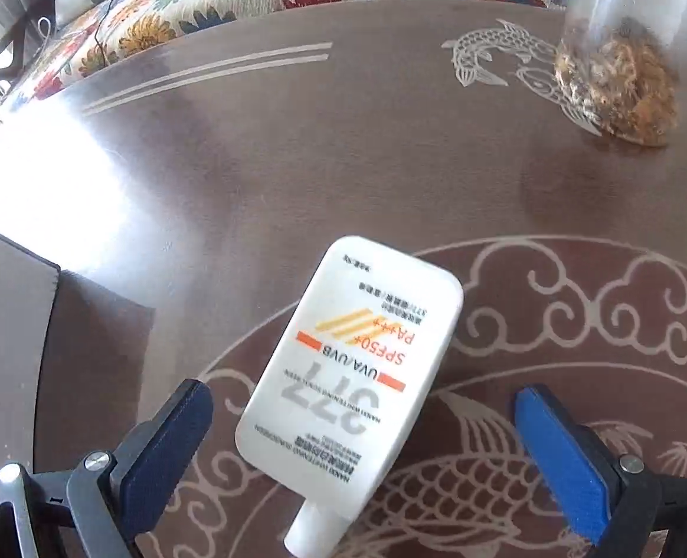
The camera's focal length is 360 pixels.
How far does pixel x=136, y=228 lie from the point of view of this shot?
6.7 in.

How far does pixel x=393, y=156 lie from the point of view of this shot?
5.8 in.

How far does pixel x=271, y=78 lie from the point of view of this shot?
7.3 in.

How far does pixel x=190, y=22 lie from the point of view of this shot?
17.5 in.

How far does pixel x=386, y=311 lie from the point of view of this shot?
4.2 in.

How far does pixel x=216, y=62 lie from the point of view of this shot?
8.1 in.

